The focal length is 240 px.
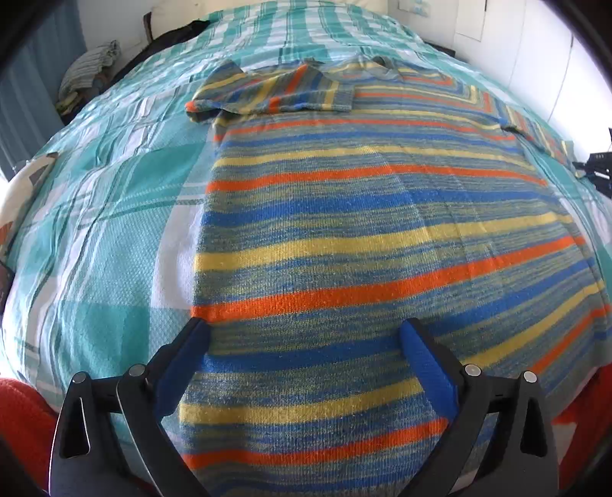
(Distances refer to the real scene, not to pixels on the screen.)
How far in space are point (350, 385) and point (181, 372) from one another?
0.07 meters

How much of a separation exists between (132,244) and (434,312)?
20.9cm

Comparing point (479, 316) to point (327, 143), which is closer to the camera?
point (479, 316)

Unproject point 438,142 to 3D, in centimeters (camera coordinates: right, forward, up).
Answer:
(12.9, 17.7, 10.5)

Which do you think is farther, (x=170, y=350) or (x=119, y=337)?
(x=119, y=337)

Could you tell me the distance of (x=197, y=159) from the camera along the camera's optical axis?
19.0 centimetres

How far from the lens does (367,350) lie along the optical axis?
105 millimetres

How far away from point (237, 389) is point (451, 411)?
0.304 ft

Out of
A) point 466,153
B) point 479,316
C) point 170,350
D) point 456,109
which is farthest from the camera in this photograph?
point 456,109

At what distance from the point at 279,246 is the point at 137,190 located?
16.5cm

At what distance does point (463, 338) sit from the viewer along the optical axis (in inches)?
3.95

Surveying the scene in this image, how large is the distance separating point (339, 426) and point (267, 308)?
6.9cm

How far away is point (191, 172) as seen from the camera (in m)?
0.18

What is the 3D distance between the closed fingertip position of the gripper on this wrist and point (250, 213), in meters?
0.07

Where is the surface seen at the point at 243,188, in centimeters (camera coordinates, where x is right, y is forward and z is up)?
(-3.9, 15.3, 4.5)

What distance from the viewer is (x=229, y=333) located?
11.2 cm

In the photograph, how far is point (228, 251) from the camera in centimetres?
13.3

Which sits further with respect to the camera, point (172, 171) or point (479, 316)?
point (172, 171)

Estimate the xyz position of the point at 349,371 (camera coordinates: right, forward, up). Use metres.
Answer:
(0.023, 0.100, -0.055)

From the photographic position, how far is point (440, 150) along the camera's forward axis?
171 millimetres

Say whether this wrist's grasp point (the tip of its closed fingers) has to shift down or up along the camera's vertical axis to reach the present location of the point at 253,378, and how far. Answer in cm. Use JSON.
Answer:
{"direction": "down", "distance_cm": 2.5}

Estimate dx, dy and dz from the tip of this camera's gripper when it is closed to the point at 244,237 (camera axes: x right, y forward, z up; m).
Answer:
(-0.033, 0.006, 0.045)

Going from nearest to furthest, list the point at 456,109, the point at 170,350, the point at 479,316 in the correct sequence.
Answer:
1. the point at 170,350
2. the point at 479,316
3. the point at 456,109

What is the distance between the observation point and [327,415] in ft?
0.30

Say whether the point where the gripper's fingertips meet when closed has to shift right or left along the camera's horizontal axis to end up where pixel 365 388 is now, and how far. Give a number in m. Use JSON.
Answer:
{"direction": "right", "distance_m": 0.030}

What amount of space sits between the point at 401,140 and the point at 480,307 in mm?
151

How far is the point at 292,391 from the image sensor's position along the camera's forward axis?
3.83 inches
